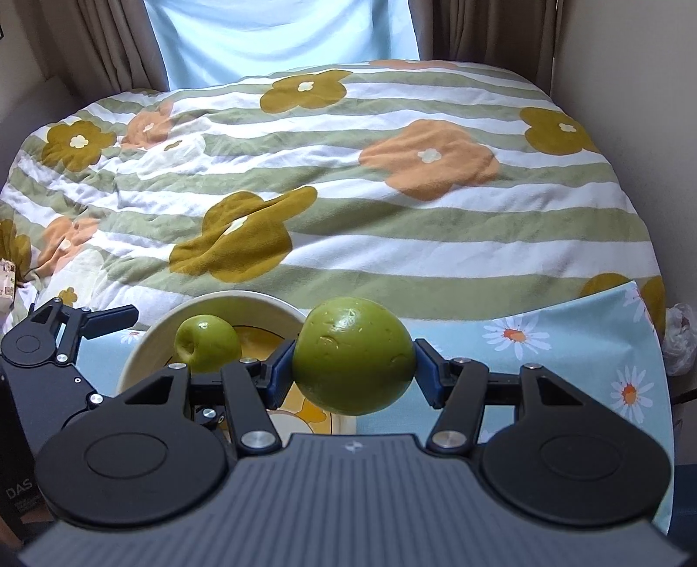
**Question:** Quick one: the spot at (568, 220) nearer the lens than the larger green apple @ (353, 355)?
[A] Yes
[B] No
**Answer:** [B] No

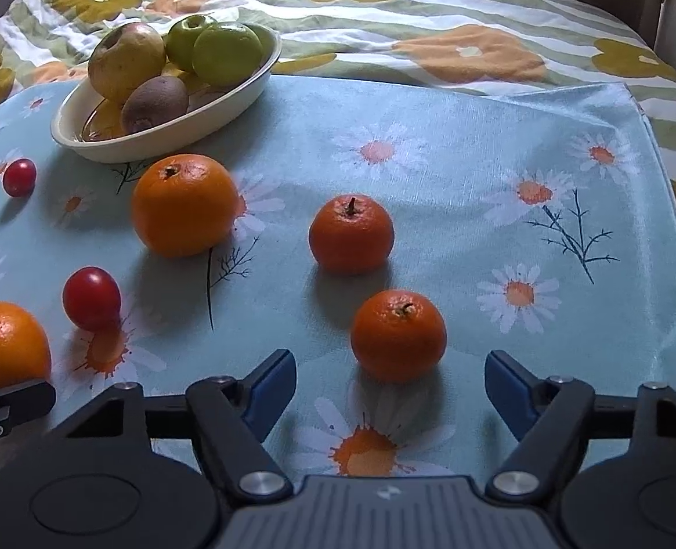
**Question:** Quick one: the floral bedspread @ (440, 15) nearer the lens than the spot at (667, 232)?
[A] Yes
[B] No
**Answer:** [B] No

